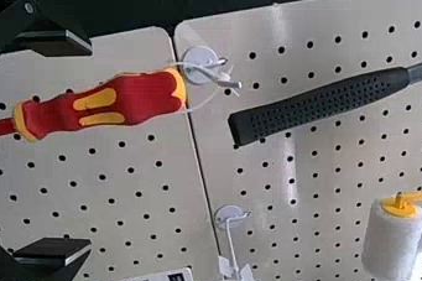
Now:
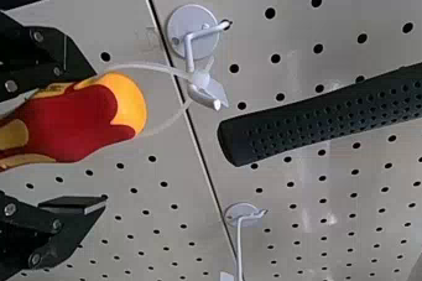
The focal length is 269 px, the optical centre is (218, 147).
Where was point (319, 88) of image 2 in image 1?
hidden
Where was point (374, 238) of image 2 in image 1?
[335, 236]
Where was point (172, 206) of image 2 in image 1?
[170, 209]
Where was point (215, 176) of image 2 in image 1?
[209, 179]
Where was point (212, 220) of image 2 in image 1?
[203, 224]
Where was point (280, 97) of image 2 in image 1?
hidden
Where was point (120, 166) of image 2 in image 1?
[131, 170]
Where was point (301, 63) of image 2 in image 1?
[273, 90]
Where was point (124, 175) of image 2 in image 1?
[132, 179]
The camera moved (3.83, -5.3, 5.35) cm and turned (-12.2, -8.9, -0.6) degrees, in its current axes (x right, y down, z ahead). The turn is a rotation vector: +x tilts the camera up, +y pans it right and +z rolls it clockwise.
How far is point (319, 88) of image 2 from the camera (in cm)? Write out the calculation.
Same point in image 1: hidden, so can't triangulate
Depth: about 20.0 cm
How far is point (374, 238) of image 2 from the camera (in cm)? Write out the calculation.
Same point in image 1: (335, 236)
Lens distortion: small
With the camera's turn undone = (335, 236) rotated by (12.2, 8.9, 0.6) degrees = (381, 182)
Disparity in y = 182 - 238 = -56 px
Pixels from centre = 182 - 147 = 35 px
Depth = (focal length * move down - pixels from centre * move ahead) / disparity = (269 * (-5.3) - 35 * 5.35) / (-56) = (-1425.7 - 187.25) / (-56) = -1612.95 / (-56) = 28.8 cm
